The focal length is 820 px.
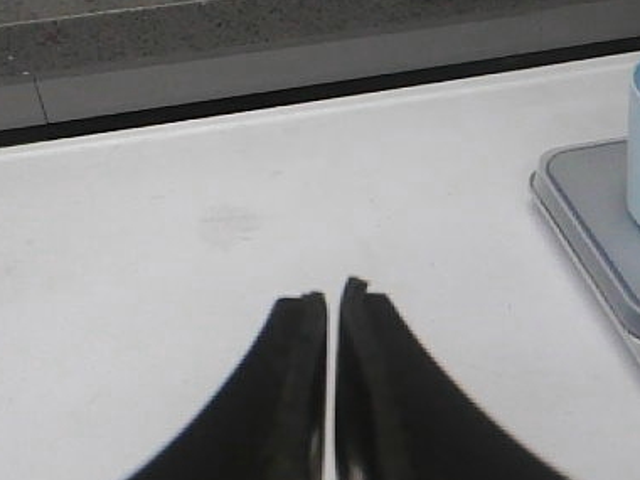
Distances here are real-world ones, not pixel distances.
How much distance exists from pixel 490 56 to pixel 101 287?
1.141 ft

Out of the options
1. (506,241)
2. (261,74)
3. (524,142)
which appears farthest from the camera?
(261,74)

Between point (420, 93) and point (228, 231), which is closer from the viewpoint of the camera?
point (228, 231)

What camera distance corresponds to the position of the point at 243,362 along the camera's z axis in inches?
3.78

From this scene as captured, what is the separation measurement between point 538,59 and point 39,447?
1.511 ft

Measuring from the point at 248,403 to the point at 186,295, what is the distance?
40.0 cm

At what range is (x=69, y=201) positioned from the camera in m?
0.549

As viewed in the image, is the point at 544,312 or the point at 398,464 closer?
the point at 398,464

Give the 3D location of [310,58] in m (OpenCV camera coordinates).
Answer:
(-0.007, -0.136, 0.608)

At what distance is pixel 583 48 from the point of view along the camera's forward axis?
65.3 cm

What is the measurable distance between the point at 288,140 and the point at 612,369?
0.897 ft

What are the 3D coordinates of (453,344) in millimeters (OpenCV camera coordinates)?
(70, 54, 439)

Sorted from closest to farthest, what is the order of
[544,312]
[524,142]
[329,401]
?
[329,401] → [544,312] → [524,142]

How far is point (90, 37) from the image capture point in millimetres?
556

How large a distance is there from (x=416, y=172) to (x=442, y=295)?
11.4 cm

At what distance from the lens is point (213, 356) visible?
0.444 metres

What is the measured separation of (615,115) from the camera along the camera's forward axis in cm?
58.8

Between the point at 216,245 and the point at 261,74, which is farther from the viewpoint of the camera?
the point at 261,74

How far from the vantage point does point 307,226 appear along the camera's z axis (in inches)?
20.38

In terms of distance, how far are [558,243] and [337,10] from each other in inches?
8.83

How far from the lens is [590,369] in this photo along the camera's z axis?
421 mm

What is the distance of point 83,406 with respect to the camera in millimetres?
424

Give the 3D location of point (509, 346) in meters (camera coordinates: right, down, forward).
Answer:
(0.098, 0.055, 0.436)
